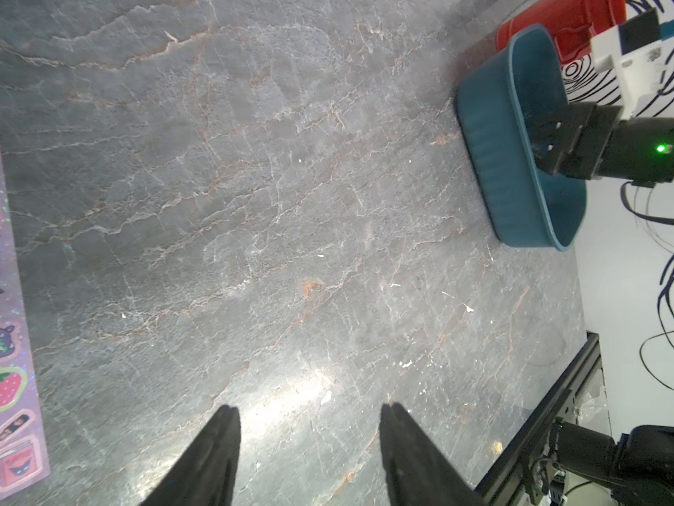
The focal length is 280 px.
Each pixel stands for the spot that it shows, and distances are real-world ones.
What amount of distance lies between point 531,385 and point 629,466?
0.119 meters

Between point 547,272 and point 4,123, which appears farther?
point 547,272

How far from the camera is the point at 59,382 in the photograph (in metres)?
0.124

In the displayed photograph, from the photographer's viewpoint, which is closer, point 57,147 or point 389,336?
point 57,147

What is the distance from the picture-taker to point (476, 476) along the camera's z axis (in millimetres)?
350

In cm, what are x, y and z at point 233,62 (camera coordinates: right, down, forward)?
(-7.3, -12.4, 19.1)

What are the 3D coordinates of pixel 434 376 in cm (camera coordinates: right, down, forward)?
(10.1, 12.2, 31.0)

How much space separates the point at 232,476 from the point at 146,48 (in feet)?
0.685

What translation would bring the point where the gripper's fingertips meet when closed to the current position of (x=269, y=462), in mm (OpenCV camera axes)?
(-37, 84, 95)

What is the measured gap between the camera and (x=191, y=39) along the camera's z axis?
174 mm

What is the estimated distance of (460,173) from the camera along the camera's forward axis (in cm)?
36.7

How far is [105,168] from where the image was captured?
14.1cm

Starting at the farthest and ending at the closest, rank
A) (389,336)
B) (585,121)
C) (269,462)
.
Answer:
(585,121) → (389,336) → (269,462)

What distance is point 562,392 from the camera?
1.677ft

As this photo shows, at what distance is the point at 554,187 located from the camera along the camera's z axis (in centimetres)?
45.2

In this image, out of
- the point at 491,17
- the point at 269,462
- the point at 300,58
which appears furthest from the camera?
the point at 491,17

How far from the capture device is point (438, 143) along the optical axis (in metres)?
0.342

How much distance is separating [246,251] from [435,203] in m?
0.228

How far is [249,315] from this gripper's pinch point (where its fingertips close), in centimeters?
10.6

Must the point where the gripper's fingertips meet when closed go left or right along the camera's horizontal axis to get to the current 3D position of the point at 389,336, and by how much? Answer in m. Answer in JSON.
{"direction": "right", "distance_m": 0.058}

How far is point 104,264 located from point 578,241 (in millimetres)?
811

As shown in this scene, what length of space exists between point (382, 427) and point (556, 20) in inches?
20.58

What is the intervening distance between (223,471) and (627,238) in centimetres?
78.9

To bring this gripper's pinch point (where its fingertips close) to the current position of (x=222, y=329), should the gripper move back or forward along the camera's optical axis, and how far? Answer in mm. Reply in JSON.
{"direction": "forward", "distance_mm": 81}

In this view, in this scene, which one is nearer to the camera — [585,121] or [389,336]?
[389,336]

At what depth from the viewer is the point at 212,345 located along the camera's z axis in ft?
0.559

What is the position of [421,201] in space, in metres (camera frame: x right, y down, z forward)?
(0.089, -0.052, 0.316)
